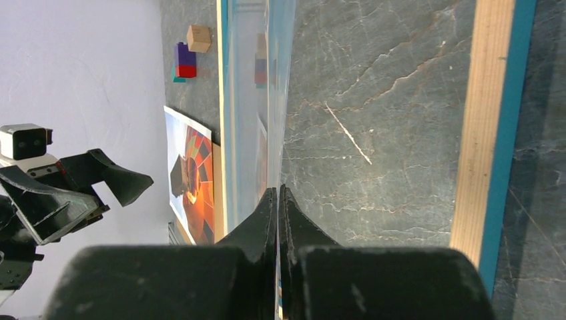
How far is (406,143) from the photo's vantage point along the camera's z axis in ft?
0.595

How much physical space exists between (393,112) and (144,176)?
1.181ft

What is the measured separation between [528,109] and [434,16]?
7.0cm

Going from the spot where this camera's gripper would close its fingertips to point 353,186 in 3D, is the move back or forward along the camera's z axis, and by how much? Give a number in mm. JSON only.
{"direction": "forward", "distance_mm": 74}

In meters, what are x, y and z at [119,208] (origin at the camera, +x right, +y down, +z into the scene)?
(-0.501, 0.146, 0.888)

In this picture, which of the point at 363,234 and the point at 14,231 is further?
the point at 14,231

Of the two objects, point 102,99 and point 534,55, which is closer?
point 534,55

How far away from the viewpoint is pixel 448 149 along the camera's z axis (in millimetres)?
159

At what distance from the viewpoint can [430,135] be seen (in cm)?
16.7

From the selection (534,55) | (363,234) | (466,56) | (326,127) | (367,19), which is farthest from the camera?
(326,127)

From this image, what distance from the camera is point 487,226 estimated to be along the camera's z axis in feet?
0.470

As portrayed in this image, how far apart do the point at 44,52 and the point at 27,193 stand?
1.937ft

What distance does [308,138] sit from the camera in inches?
10.51

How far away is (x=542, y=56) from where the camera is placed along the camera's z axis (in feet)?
0.401

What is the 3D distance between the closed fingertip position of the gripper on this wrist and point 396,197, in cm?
8.9

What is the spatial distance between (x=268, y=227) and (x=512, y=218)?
124mm

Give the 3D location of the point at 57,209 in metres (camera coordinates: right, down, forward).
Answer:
(-0.261, 0.056, 0.332)

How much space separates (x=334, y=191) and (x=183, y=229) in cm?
60.7

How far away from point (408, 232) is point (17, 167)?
43.0 cm

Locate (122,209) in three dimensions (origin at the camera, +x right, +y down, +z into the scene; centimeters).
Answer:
(-49.5, 15.1, 89.3)

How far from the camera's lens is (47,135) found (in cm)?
40.0

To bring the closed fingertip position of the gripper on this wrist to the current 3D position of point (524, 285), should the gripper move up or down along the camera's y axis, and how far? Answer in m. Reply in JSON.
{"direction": "down", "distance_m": 0.042}

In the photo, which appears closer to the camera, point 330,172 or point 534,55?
point 534,55

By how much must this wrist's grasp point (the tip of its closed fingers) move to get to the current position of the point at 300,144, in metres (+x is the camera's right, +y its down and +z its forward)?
(0.019, -0.033, 0.130)

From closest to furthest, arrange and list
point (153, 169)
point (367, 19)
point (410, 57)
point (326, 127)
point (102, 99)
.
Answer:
1. point (410, 57)
2. point (367, 19)
3. point (326, 127)
4. point (102, 99)
5. point (153, 169)

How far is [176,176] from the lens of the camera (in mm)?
762

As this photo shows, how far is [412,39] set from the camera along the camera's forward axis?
0.171 metres
